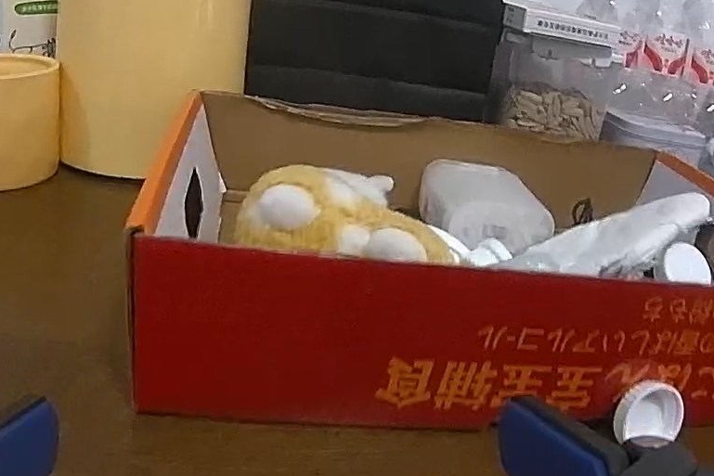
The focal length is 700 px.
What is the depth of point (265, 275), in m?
0.21
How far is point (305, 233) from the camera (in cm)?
29.2
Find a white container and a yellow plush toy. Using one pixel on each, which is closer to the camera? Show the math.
White container: pixel (480, 196), depth ≈ 37.9 cm
Yellow plush toy: pixel (331, 214), depth ≈ 29.4 cm
Comparison: 29.4 < 37.9
Answer: yellow plush toy
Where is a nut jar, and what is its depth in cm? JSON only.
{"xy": [554, 75], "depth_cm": 57.7}
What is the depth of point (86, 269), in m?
0.34
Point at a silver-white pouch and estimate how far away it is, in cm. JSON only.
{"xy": [619, 238], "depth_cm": 29.0}
